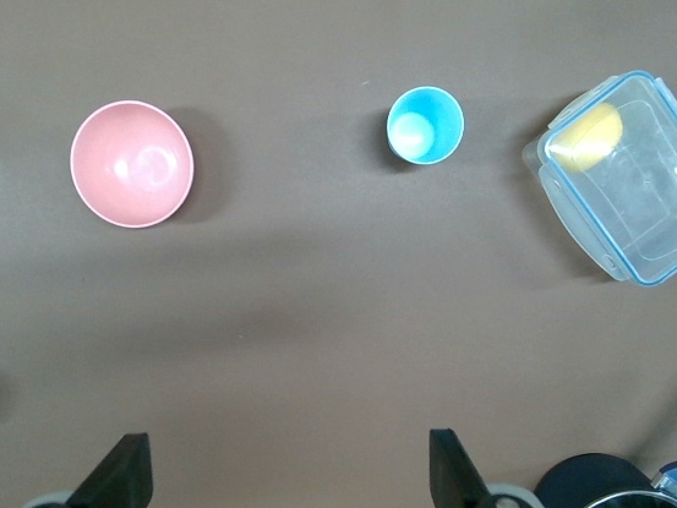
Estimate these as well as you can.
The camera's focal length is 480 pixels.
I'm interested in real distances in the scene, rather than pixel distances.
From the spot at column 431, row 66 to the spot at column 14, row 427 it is 69 cm.
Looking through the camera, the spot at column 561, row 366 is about 59 cm away.
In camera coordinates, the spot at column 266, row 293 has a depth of 58 cm.
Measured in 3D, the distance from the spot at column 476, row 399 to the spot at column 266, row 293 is 30 cm.
